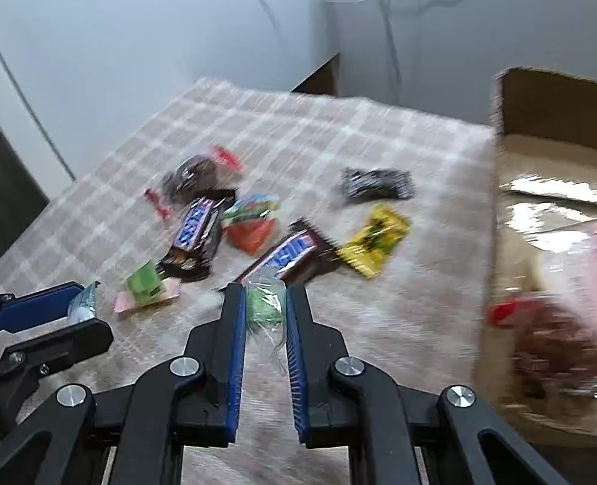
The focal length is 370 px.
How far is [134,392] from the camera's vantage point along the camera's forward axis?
69 mm

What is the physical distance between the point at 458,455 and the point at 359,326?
0.460ft

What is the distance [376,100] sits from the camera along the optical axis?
77.4 centimetres

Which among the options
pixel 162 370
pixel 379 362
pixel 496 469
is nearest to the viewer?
pixel 496 469

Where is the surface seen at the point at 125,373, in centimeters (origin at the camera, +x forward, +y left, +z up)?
(19.6, 10.3, -8.3)

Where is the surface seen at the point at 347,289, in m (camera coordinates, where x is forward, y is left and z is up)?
(0.215, -0.029, -0.028)

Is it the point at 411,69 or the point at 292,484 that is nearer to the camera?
the point at 292,484

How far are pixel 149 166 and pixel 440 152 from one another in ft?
0.90

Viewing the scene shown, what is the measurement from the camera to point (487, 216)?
226 millimetres

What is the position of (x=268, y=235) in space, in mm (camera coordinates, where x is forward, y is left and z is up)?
(252, 21, 5)

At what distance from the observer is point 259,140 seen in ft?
1.08

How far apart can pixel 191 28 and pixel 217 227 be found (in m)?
0.34

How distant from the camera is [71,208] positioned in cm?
32.2

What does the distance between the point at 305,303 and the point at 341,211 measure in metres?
0.15

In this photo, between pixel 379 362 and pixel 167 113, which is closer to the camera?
pixel 379 362

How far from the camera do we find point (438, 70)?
629 mm

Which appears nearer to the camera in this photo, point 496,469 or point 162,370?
point 496,469

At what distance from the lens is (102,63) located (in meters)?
0.34

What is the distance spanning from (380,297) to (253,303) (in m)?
0.10

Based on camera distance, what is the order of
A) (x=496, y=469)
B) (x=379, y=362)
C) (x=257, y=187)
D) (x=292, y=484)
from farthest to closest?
(x=257, y=187) > (x=379, y=362) > (x=292, y=484) > (x=496, y=469)

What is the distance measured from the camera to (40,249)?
0.29m

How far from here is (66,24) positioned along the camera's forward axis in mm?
282

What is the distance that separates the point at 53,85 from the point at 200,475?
1.275ft
